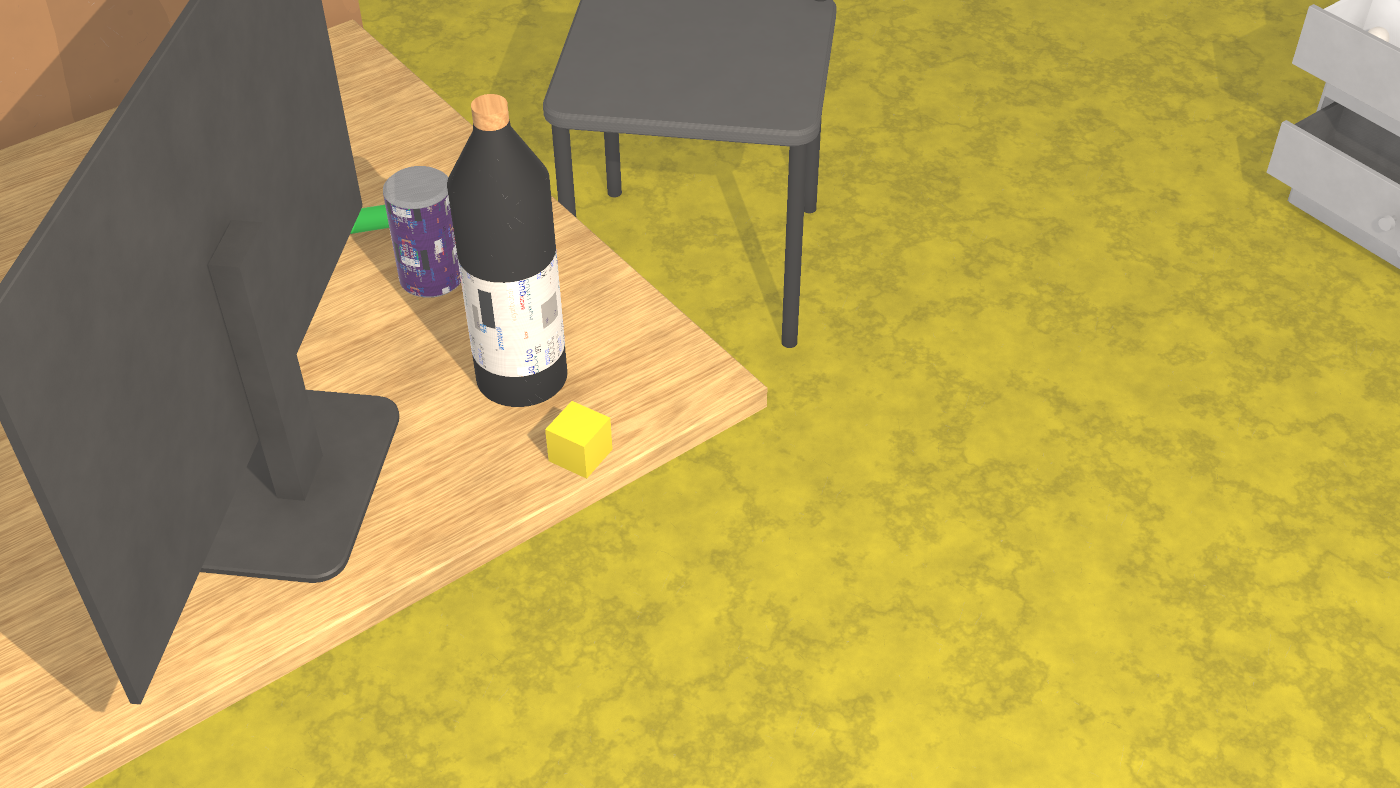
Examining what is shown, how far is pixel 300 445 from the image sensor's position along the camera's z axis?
137.1cm

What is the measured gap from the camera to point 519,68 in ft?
11.10

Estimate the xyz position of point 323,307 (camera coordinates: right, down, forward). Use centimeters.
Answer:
(-38.0, -8.7, 159.0)

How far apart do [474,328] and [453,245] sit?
164mm

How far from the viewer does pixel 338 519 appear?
4.522 ft

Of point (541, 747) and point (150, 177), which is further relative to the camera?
point (541, 747)

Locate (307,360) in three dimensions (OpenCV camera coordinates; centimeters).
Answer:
(-38.2, -3.3, 153.6)

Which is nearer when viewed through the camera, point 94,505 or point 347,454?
point 94,505

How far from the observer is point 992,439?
260.1cm

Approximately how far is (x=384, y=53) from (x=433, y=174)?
0.44m

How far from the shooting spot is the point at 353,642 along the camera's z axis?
2.32 m

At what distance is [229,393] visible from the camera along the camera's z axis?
4.175 ft

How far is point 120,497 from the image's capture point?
1095mm

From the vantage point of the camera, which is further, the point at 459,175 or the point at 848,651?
the point at 848,651

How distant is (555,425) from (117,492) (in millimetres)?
425

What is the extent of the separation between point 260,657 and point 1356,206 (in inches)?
85.77

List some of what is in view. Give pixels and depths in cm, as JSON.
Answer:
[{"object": "cube", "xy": [579, 439], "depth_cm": 140.0}, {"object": "bottle", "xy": [507, 261], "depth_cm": 136.2}]

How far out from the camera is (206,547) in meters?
1.25
